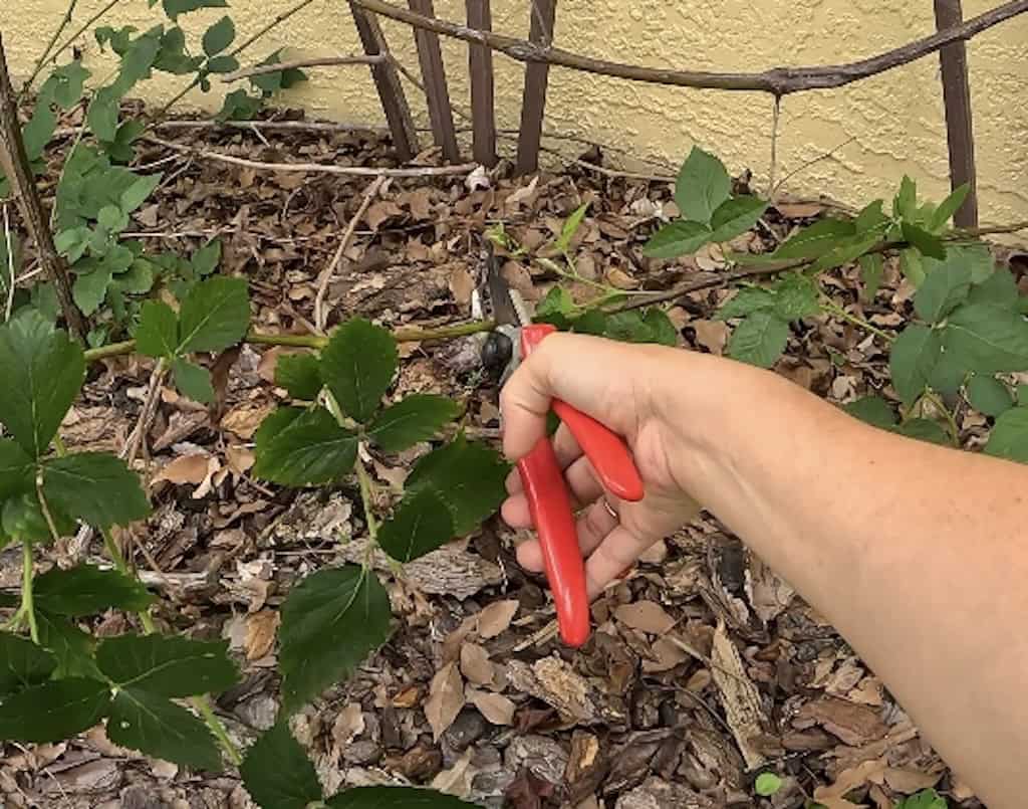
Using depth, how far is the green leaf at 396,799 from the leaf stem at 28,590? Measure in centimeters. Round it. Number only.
19
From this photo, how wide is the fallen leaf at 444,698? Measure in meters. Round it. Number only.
0.02
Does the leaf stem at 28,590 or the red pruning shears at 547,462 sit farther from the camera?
red pruning shears
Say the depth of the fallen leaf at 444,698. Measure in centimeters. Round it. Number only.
123
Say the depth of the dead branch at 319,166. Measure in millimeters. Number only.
1516
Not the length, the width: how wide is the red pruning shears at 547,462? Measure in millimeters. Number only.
58
